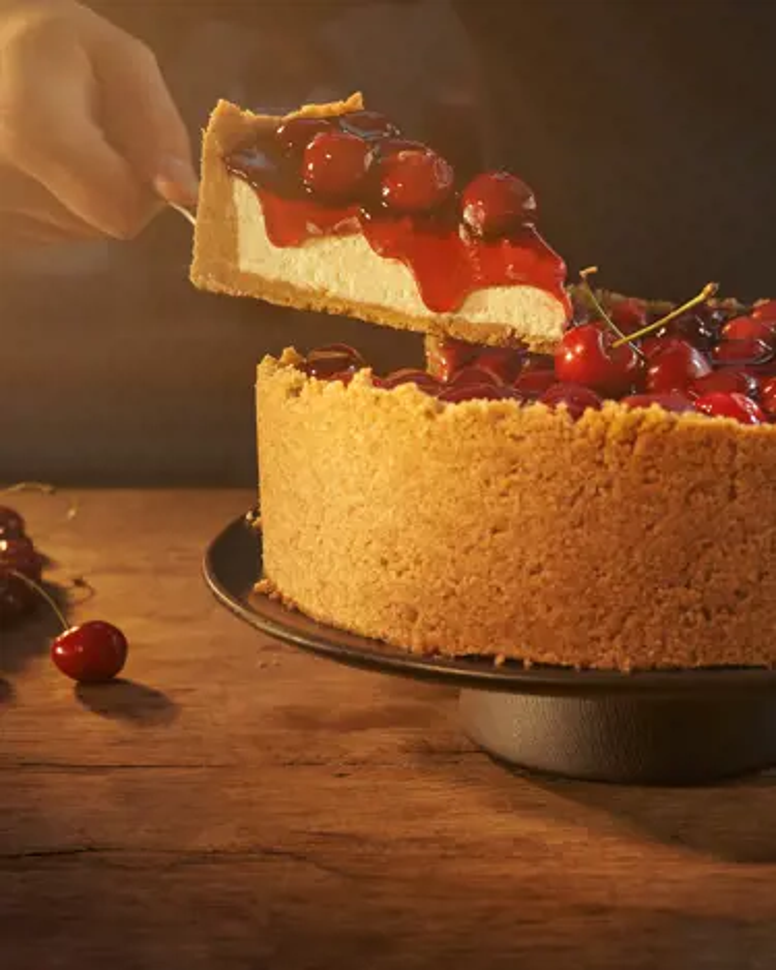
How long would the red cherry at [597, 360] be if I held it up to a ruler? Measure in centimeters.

About 2.3 cm

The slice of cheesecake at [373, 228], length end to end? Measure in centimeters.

About 11.8 cm

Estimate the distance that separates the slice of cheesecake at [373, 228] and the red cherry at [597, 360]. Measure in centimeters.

About 11.8 cm

